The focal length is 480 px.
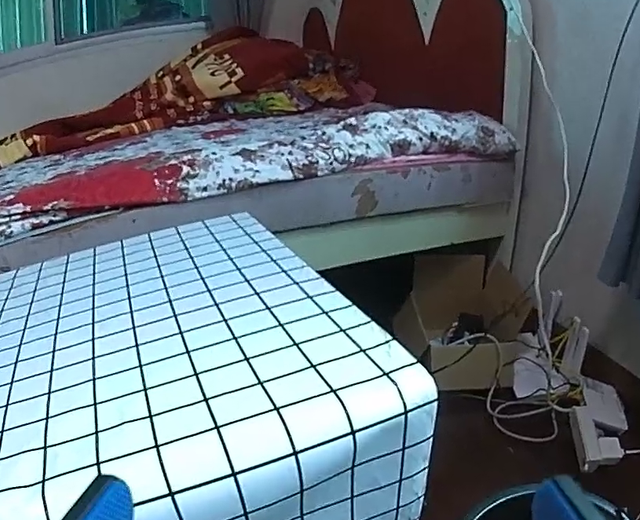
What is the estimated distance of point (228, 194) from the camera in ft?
2.777

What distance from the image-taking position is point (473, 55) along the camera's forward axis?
3.821 feet

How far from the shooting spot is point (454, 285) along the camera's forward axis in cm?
119.7

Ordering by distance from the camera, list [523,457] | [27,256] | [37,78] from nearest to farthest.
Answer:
[27,256], [523,457], [37,78]

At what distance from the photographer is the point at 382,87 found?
160.3 centimetres

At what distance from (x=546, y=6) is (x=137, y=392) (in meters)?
1.162

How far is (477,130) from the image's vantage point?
1045 mm

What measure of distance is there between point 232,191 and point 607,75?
0.819 m

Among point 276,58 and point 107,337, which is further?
point 276,58

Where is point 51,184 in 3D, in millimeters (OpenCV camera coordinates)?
(-495, -157, 791)

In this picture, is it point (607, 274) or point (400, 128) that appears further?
point (400, 128)

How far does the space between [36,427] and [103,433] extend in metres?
0.070

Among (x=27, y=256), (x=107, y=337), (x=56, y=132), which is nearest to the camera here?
(x=107, y=337)

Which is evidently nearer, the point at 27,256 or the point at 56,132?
the point at 27,256

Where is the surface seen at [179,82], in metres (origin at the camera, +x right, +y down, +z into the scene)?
(-0.513, -0.672, 1.653)

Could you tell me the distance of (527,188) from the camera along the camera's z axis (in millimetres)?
1144

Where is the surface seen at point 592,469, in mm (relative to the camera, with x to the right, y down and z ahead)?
(521, 376, 740)

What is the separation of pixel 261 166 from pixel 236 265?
0.338 metres

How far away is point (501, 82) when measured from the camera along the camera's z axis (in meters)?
1.096

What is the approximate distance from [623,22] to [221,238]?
91.0cm

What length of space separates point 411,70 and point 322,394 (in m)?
1.326

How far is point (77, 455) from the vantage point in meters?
0.297

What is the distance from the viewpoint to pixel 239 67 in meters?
1.554
